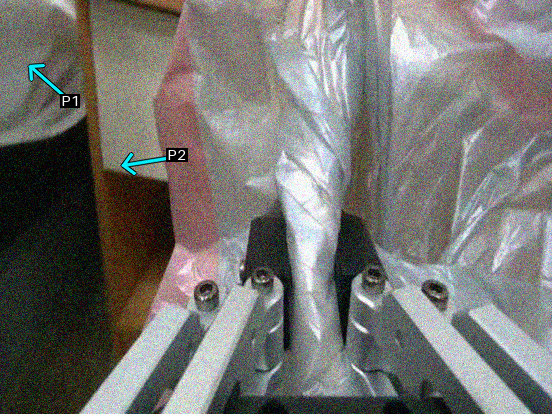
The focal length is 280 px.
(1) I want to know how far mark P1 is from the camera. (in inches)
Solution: 12.5
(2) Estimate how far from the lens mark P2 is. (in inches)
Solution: 15.2
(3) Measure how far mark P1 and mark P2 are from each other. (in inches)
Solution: 4.9
